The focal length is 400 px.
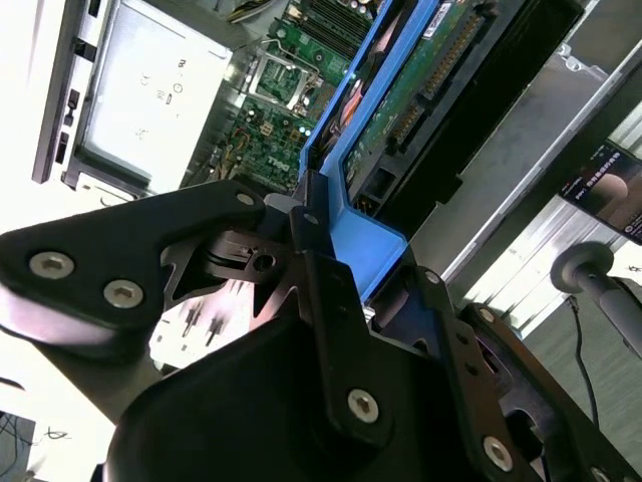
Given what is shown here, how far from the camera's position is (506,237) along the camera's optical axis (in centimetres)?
32.2

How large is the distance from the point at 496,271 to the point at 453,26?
19.30 inches

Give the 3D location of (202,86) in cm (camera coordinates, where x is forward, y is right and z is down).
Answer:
(28.1, -8.4, -10.8)

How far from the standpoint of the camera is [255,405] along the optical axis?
63mm

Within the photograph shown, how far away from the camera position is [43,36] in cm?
25.0

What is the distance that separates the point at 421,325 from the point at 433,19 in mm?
101

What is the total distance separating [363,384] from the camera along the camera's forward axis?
0.223 feet

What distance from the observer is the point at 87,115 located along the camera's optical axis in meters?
0.288

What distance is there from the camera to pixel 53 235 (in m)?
0.070

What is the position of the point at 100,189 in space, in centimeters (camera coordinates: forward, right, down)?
(30.6, -17.0, -3.8)

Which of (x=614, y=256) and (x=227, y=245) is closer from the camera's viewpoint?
(x=227, y=245)

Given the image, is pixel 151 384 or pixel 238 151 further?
pixel 238 151

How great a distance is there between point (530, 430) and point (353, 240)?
0.069 meters

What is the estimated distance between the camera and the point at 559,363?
5.949 ft

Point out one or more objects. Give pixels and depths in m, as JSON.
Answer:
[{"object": "blue carrier", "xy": [373, 246], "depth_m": 0.128}, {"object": "green circuit board", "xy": [402, 104], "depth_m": 0.127}]

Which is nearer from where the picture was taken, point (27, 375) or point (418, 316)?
point (27, 375)

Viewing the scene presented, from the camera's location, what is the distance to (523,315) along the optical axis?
0.587 meters

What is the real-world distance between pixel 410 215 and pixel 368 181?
18mm
